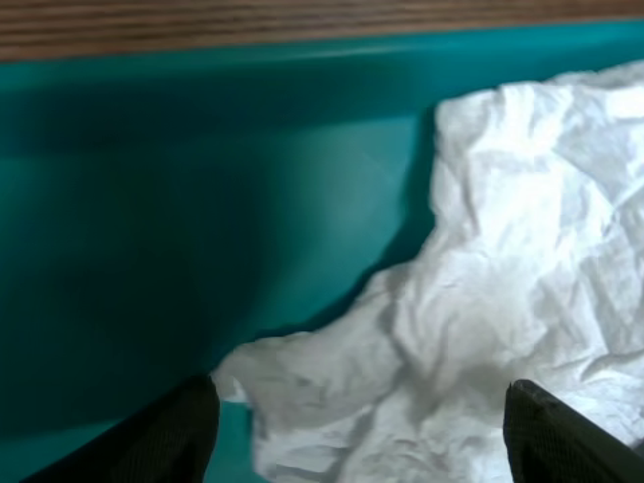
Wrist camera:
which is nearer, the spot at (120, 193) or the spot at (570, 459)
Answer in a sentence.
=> Weighing the spot at (120, 193) against the spot at (570, 459) for camera distance, the nearer is the spot at (570, 459).
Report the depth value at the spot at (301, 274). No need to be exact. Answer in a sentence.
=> From the lens, the spot at (301, 274) is about 0.11 m away.
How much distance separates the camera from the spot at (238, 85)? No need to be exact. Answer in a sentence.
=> The range from the camera to the spot at (238, 85) is 0.09 m.
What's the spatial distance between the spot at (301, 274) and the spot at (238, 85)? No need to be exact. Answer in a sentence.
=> A string stretched from the spot at (301, 274) to the spot at (238, 85) would measure 0.04 m.
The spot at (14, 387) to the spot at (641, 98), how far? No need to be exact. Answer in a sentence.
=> In the real scene, the spot at (14, 387) and the spot at (641, 98) are separated by 0.16 m, point to point.
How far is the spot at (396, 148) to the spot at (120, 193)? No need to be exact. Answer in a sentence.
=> As the crow flies, the spot at (396, 148) to the spot at (120, 193) is 0.06 m.
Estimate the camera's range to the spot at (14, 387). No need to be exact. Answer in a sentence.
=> The spot at (14, 387) appears at a camera distance of 0.10 m.
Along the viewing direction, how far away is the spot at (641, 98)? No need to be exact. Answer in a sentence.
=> The spot at (641, 98) appears at a camera distance of 0.10 m.
